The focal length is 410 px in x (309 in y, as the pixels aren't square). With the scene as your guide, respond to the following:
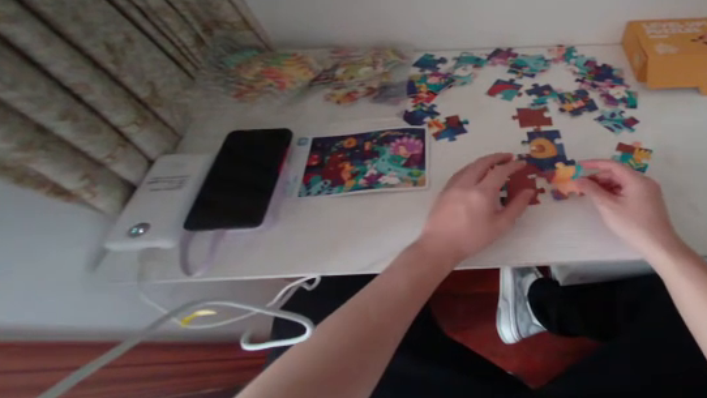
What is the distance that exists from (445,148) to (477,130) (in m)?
0.056

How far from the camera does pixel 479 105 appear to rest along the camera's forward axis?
548 millimetres

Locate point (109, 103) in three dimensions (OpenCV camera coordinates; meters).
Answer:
(-0.240, -0.139, 0.521)

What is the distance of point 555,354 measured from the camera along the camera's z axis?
35.39 inches

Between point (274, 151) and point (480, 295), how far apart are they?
834 mm

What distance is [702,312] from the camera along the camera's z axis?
0.982 ft

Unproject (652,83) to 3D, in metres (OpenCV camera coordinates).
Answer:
(0.403, -0.204, 0.450)

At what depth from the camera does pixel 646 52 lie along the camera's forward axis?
1.439 feet

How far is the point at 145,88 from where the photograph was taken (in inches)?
23.00

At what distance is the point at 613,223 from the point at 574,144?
0.165 m

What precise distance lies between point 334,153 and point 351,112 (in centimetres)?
8.8

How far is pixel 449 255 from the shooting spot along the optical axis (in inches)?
15.83

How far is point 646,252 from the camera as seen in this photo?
1.121ft

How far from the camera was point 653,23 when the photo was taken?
18.04 inches

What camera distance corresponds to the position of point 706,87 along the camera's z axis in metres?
0.430

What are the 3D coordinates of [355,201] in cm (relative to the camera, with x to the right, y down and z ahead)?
(0.4, 0.3, 53.9)
